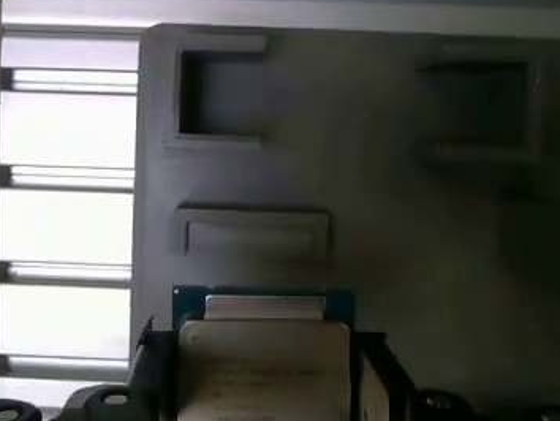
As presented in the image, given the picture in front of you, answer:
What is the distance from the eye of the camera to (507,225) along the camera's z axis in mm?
251

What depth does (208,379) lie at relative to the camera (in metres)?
0.155

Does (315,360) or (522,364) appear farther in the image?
(522,364)

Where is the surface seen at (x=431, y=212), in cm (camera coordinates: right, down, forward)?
(5.9, 0.1, 25.6)

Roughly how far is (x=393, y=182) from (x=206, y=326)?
12.2 centimetres

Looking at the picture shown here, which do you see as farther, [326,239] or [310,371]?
[326,239]

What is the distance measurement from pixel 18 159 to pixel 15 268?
46 millimetres

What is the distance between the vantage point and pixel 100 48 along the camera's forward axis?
24.2 cm

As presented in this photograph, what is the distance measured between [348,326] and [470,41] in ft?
0.460

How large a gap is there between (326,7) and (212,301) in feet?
0.457

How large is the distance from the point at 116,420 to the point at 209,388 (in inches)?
1.89

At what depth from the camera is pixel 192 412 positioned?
0.511ft

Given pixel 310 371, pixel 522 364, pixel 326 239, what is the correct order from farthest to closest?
pixel 522 364
pixel 326 239
pixel 310 371

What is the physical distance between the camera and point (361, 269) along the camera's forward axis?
0.840 ft

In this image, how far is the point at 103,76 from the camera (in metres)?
0.244

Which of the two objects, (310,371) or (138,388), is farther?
(310,371)

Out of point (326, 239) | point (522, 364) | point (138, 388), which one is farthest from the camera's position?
point (522, 364)

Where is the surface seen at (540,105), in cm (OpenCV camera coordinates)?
(8.6, -3.5, 21.5)

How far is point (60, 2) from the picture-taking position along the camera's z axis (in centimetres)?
23.8

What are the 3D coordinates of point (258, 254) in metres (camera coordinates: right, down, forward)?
(-0.009, 0.016, 0.239)

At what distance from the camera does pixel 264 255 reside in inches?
9.41

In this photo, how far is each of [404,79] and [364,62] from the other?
0.056ft

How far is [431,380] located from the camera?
0.265m
